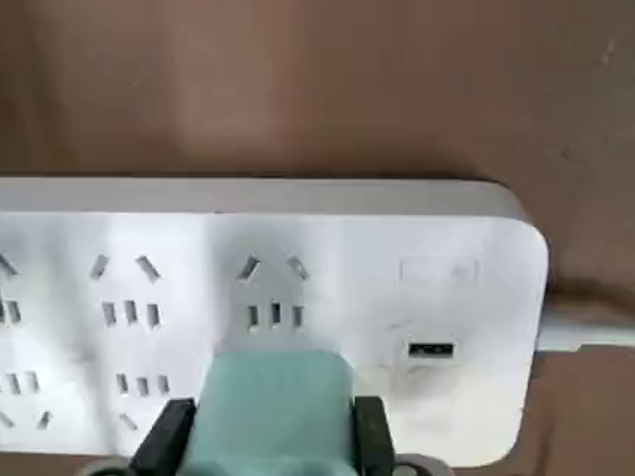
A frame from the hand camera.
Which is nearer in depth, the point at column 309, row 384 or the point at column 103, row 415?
point at column 309, row 384
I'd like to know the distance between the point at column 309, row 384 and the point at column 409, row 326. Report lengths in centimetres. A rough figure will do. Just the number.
3
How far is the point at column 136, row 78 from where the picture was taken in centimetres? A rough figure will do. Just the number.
16
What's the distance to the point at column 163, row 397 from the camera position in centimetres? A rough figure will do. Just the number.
17
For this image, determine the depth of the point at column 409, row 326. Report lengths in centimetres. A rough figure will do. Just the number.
16
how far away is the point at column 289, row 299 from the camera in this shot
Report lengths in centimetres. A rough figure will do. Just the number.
16
